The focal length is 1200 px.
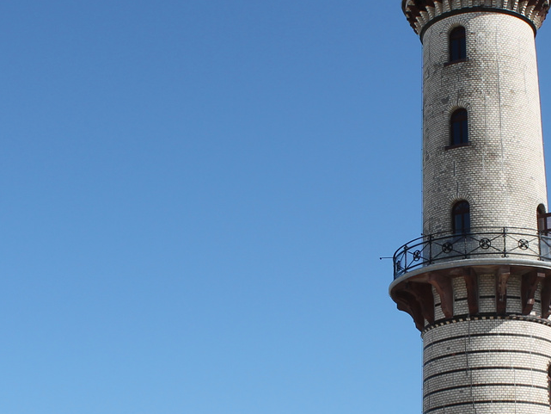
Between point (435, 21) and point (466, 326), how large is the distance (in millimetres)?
8921

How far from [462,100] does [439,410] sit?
326 inches

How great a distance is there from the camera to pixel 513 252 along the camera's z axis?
2969 centimetres

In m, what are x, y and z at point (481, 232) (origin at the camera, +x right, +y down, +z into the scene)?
(5.22, 0.64, 30.09)

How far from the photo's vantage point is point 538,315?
98.2 feet

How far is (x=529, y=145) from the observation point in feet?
103

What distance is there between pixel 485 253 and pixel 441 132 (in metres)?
3.94

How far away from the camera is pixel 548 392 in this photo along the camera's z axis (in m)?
29.4

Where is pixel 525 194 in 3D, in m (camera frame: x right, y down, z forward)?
(6.47, -0.32, 30.72)

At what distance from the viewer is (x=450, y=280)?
1181 inches

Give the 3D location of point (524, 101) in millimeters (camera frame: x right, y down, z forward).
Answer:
(6680, -2818, 31918)

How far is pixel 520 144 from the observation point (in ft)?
102

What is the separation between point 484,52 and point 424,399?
9.43m

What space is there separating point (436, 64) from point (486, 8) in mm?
2008

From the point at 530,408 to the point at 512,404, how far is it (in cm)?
49

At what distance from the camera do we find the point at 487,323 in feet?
96.4

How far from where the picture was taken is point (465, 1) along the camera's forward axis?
1285 inches

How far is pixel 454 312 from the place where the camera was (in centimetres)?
2986
